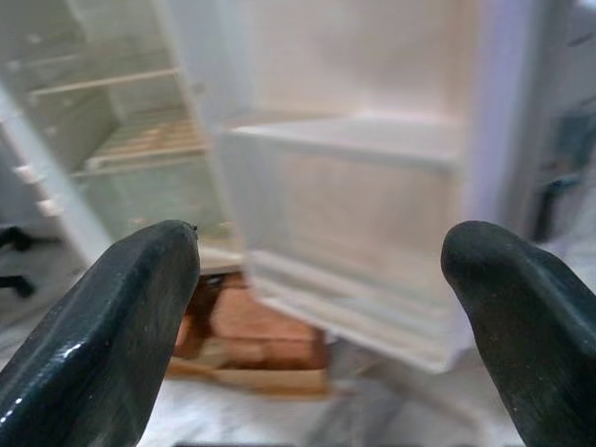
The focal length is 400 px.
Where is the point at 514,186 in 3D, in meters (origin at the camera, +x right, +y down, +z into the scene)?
(0.208, -0.035, 0.381)

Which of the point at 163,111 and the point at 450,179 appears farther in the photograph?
the point at 163,111

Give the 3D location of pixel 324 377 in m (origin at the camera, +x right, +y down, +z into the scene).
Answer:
(0.058, 0.330, 0.856)

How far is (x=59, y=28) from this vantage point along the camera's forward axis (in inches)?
32.14

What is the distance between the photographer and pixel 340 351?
3.027 feet

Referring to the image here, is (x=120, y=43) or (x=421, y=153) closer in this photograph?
(x=421, y=153)

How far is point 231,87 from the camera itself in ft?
1.600

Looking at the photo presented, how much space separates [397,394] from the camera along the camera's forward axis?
0.840 m

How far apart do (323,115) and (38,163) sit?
0.566 metres

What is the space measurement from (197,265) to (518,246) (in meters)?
0.075

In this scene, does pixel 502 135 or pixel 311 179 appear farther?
pixel 311 179

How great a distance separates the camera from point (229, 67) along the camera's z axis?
47.3 cm

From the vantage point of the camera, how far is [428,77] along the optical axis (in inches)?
15.16

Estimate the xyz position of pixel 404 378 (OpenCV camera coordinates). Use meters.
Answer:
(0.229, 0.334, 0.859)

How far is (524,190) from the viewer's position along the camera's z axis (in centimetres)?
39.2

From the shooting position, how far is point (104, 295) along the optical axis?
64 millimetres

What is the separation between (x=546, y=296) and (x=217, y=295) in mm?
1046

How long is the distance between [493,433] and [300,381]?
1.269 feet

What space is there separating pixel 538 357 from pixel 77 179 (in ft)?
2.998

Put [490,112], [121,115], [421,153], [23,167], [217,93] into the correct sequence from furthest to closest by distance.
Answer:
[121,115] > [23,167] > [217,93] > [421,153] > [490,112]

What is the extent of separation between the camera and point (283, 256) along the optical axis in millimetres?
620

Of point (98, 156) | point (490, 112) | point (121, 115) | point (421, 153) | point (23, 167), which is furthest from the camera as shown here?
point (121, 115)

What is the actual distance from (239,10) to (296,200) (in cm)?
23.9
